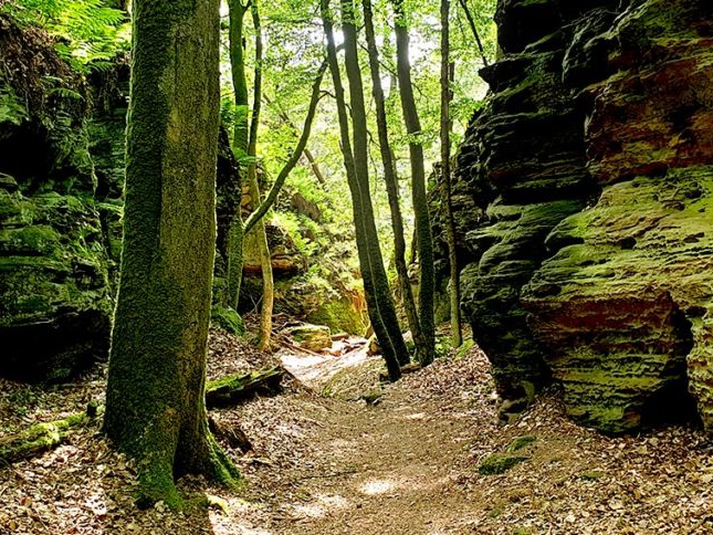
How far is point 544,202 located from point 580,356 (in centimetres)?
317

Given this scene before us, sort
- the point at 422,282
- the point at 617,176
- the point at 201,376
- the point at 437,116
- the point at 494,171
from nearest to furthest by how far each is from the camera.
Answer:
the point at 201,376
the point at 617,176
the point at 494,171
the point at 422,282
the point at 437,116

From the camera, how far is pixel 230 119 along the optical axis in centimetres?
1749

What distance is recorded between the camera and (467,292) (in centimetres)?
1079

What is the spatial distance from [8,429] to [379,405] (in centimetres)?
892

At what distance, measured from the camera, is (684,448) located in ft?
20.6

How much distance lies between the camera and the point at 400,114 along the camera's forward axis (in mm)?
22296

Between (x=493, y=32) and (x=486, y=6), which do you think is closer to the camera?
(x=486, y=6)

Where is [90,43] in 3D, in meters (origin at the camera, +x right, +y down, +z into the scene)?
(-5.50, -4.62, 11.99)

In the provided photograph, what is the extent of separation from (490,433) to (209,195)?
5963mm

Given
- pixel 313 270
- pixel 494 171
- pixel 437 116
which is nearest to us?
pixel 494 171

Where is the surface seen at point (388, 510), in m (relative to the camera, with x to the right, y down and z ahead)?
(0.40, 3.02, 7.22)

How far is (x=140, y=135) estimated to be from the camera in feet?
21.5

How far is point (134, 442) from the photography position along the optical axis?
6.29 m

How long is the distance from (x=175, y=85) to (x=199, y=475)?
4.55 metres

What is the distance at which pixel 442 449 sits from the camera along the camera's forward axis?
9.55m

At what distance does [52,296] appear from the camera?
27.7 ft

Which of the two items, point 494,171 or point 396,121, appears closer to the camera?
point 494,171

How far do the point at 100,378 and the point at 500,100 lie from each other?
8.44m

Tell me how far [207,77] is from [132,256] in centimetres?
227

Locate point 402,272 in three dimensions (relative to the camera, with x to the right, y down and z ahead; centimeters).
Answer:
(143, 16, 1789)

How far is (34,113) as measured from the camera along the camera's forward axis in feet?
30.8

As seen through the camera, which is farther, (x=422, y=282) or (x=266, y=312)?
(x=266, y=312)
